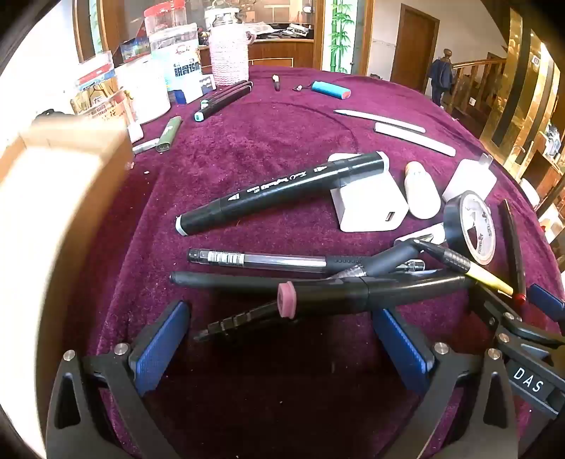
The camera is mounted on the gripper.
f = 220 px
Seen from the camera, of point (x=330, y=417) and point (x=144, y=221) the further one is point (x=144, y=221).
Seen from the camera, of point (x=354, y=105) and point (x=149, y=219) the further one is point (x=354, y=105).
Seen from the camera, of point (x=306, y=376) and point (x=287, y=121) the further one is point (x=287, y=121).
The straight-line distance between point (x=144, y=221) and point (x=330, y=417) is 18.0 centimeters.
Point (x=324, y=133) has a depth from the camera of 22.6 centimeters.
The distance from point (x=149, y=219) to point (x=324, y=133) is 20.1 centimeters.
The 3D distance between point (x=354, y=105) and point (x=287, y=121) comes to 14.5 centimeters.
